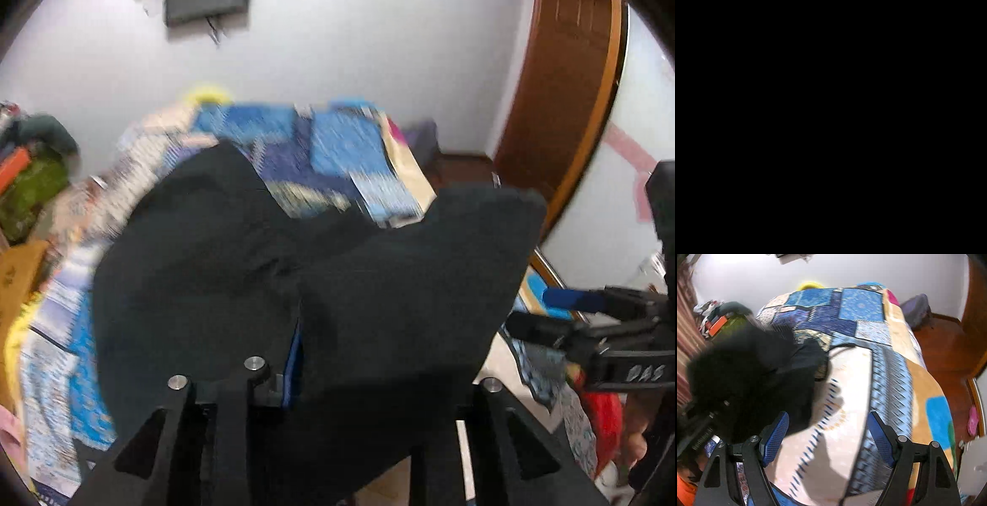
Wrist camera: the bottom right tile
Operator: camera to the surface at (869, 456) distance pls
Report lengths in mm. Answer in JSON.
Robot: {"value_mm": 138}
Operator: Say the depth of the surface at (857, 325). Report lengths in mm. Answer in JSON.
Robot: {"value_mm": 440}
Operator: Which one is more in the foreground, the surface at (841, 406) or the surface at (816, 283)? Answer in JSON.
Robot: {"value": "surface at (841, 406)"}
Operator: How far are the surface at (816, 283) and the surface at (755, 304) from each other, in mm? Answer in JSON.
Robot: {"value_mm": 822}
Operator: Give me the depth of the surface at (755, 304). Report lengths in mm. Answer in JSON.
Robot: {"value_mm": 1155}
